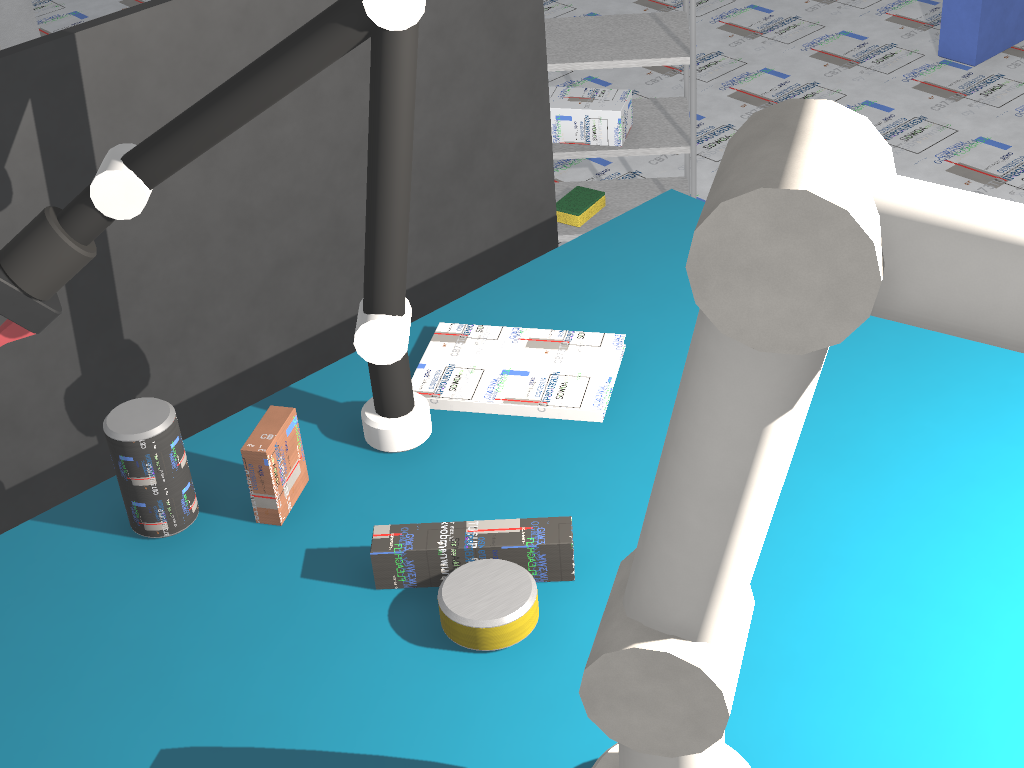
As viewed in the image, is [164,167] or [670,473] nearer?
[670,473]

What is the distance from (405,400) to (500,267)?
66.5 centimetres

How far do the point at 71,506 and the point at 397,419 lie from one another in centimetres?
32.9

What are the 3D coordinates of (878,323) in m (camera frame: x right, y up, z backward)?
(0.399, 0.066, -1.629)

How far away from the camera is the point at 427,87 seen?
1896mm

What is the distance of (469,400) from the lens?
154.0 cm

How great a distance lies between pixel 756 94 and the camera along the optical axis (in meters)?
3.73

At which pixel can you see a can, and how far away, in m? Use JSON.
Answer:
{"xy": [151, 467], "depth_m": 1.364}

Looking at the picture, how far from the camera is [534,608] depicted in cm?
126.4

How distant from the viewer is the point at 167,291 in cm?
174.9

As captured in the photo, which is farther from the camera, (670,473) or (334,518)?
(334,518)

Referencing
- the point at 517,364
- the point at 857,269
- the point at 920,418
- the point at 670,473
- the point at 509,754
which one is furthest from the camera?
the point at 517,364

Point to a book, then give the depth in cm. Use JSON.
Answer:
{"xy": [520, 371], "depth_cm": 157.7}

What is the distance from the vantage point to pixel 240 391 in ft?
6.17

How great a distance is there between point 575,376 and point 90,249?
50.2 centimetres

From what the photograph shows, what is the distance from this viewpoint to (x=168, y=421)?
1.36 m

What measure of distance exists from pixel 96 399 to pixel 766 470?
108.5 centimetres

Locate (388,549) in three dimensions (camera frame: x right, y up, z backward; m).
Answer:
(-0.108, -0.145, -1.308)

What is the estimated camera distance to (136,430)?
4.429 feet
